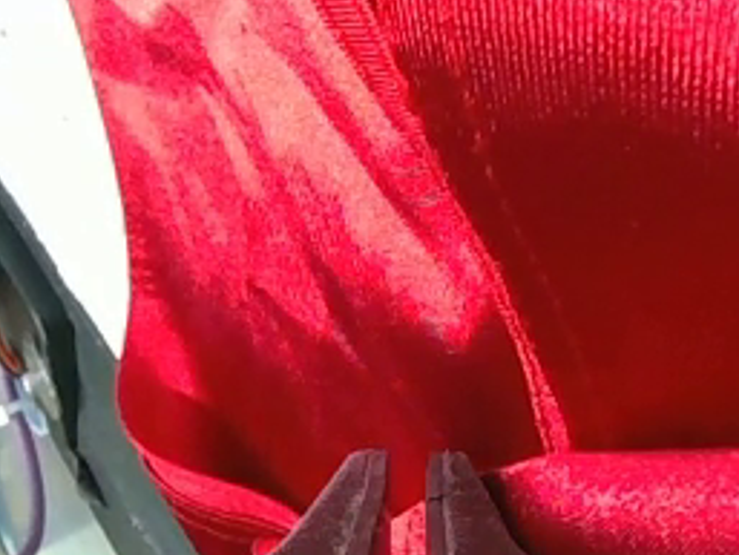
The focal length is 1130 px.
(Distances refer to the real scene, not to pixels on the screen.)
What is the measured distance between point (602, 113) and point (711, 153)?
0.038 ft

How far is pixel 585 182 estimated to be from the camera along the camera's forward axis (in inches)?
4.14

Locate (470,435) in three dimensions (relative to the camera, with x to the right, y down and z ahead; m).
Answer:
(0.013, 0.021, 0.148)

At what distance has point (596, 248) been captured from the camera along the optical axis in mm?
109

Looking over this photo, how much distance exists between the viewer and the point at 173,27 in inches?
7.40

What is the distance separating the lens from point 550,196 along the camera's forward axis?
0.361ft

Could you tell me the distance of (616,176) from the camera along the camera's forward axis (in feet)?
0.334

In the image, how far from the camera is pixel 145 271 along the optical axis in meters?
0.231

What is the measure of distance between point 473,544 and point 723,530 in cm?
2.5

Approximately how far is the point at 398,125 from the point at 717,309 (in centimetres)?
4.9

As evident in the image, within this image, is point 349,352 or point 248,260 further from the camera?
point 248,260

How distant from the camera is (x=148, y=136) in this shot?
211mm

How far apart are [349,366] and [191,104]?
5.4 cm

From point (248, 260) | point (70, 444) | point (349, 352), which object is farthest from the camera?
point (70, 444)

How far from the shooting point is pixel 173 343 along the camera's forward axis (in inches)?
9.06

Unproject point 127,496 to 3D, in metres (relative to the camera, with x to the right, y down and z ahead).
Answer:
(-0.081, 0.074, 0.383)

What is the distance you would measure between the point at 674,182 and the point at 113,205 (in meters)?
0.196

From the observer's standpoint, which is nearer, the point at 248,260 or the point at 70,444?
the point at 248,260

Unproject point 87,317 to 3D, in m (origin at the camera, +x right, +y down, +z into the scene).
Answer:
(-0.084, 0.012, 0.348)

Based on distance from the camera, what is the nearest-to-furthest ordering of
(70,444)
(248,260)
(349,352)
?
(349,352)
(248,260)
(70,444)

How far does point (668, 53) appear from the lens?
0.296 ft
